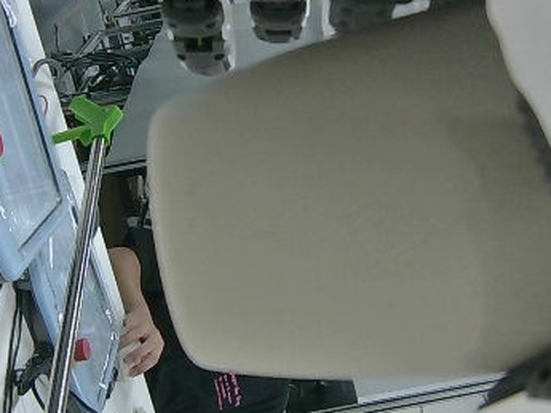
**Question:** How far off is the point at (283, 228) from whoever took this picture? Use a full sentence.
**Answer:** In camera coordinates, the point at (283, 228) has a depth of 11.2 cm.

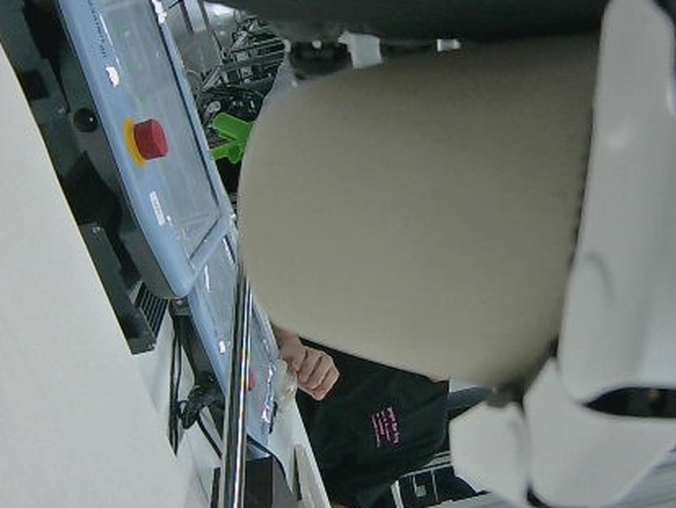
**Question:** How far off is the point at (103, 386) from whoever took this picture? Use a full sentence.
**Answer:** In camera coordinates, the point at (103, 386) has a depth of 47.1 cm.

